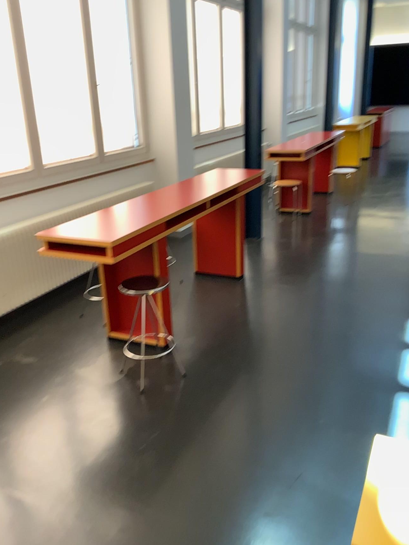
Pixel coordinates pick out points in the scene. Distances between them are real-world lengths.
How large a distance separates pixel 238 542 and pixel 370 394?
3.99ft

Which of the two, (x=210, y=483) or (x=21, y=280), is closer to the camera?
(x=210, y=483)

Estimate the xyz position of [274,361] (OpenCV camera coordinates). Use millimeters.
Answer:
(433, 550, 3136)

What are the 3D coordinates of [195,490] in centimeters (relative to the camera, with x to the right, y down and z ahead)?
(-4, 92, 214)

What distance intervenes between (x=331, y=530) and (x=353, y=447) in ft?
1.70

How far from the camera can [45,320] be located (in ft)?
12.4

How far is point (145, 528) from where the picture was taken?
1.95 meters

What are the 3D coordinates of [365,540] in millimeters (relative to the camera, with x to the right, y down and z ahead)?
(433, 721, 1364)

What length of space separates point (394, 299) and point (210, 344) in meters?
1.59

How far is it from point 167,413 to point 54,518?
31.4 inches

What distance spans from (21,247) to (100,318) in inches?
32.0

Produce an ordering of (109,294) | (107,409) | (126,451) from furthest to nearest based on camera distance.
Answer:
(109,294) → (107,409) → (126,451)

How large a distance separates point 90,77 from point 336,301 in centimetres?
300

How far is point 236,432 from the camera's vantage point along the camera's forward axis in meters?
2.49

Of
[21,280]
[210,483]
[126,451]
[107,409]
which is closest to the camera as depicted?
[210,483]

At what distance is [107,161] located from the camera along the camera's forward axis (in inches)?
196

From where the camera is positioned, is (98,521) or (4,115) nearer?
(98,521)

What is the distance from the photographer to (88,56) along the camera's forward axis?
15.2 feet

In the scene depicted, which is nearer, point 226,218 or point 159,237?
point 159,237

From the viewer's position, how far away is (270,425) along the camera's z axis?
99.7 inches

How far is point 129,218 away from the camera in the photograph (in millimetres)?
3029

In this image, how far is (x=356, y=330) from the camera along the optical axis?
11.5 feet

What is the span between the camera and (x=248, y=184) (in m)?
4.34
